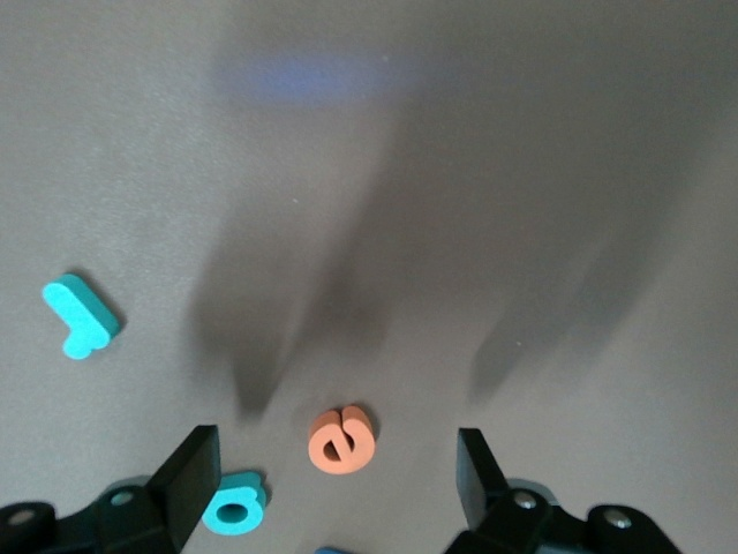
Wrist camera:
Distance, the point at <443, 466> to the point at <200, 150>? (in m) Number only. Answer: 0.153
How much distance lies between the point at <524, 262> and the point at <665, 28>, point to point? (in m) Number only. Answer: 0.081
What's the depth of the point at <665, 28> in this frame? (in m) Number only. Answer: 0.133
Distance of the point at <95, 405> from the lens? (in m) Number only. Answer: 0.160
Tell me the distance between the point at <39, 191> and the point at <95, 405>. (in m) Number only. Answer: 0.077
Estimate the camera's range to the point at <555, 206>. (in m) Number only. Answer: 0.150
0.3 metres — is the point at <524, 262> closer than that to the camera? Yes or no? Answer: Yes
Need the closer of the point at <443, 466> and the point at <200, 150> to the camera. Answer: point at <200, 150>
